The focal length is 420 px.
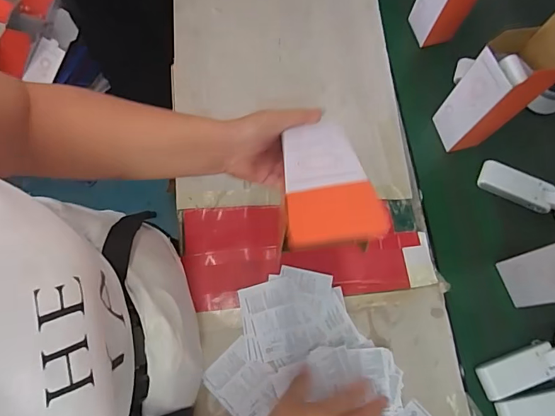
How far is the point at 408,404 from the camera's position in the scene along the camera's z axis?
20.88 inches

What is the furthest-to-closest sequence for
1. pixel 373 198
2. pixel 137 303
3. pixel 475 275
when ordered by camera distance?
pixel 475 275 → pixel 137 303 → pixel 373 198

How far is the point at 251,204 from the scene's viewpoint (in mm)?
608

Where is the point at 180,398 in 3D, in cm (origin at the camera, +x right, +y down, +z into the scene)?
(-9.0, 17.6, 39.6)

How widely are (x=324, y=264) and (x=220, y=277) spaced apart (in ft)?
0.466

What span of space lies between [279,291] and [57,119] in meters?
0.343

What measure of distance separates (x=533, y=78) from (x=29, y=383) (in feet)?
1.764

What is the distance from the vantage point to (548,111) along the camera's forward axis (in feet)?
2.110

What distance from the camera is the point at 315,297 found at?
1.846ft

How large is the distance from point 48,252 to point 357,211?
7.85 inches

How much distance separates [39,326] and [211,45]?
0.582 meters

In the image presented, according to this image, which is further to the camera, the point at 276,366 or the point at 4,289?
the point at 276,366

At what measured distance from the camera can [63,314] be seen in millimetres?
212

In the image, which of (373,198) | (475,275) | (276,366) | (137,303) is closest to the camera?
(373,198)

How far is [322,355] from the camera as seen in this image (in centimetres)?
52.8

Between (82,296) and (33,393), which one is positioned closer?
(33,393)

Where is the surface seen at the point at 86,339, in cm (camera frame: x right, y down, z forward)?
(-10.0, 6.9, 22.1)

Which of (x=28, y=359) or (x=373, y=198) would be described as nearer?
(x=28, y=359)

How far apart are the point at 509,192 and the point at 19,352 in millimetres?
629

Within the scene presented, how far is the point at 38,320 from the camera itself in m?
0.201

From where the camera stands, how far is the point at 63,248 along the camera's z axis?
8.88 inches

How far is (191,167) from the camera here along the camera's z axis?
1.321ft

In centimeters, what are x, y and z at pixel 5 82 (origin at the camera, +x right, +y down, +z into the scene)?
(-21.7, -10.0, 32.8)
